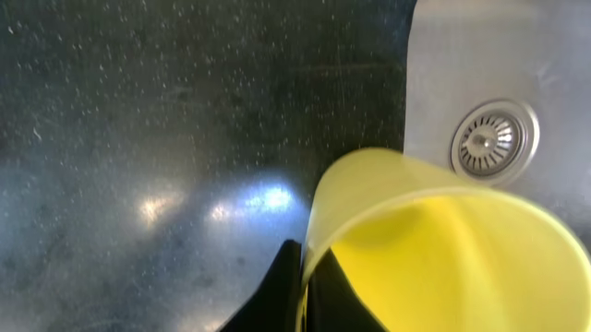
Looking at point <441, 161> and the yellow cup seen at <434, 258>, the one further back is point <441, 161>.
The direct distance between the yellow cup seen at <434, 258> and point <441, 161> works out to 0.054 m.
The camera is separated from point <488, 299> by 0.113 m.
Of point <76, 216> and point <286, 307>, the more distant from the viewpoint is point <76, 216>.
Measured from the camera, point <250, 47> is 0.131 m away.
The depth at point <416, 36> is 0.141 m.
A string stretched from point <286, 307> to point <416, 36> would measure 0.135 m.
